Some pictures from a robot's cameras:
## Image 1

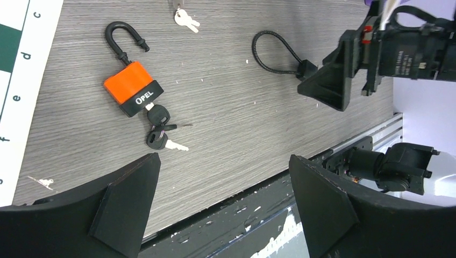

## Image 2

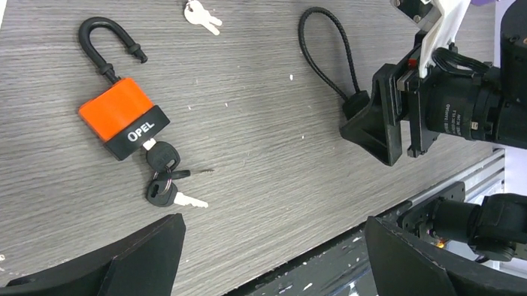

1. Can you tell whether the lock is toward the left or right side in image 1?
Left.
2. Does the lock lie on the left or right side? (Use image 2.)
Left.
